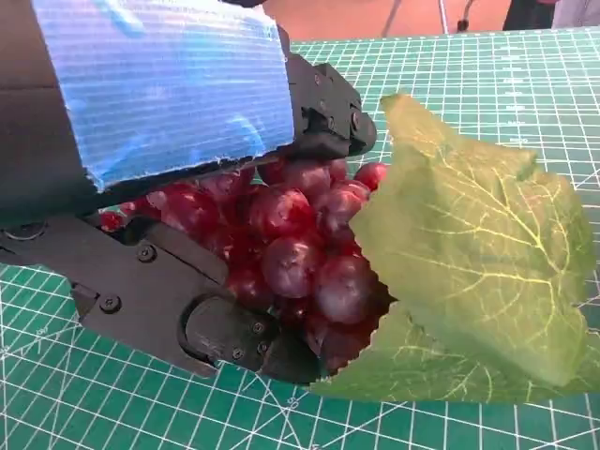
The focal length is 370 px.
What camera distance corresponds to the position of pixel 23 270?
18.6cm

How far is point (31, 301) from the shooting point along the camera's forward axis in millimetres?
172

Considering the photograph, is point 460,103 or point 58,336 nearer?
point 58,336

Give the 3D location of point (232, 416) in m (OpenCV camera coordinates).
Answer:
(-0.022, 0.063, 0.121)

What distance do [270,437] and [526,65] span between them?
27.0 centimetres

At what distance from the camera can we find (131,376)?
13.8cm

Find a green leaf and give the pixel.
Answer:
[468, 263]

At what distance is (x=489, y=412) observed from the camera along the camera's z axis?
0.110m

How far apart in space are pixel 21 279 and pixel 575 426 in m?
0.233

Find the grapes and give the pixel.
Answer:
(300, 245)

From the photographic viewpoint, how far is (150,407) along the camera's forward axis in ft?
0.420

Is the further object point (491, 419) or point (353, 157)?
point (353, 157)

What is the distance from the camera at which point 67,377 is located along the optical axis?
0.142 m

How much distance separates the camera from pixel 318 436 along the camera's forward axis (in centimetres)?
11.3

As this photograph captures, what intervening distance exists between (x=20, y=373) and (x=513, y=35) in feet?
1.197

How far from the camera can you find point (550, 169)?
175mm

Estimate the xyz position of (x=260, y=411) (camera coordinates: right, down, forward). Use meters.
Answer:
(-0.013, 0.061, 0.121)

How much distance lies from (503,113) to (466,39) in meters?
0.107

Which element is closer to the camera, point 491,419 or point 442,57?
point 491,419
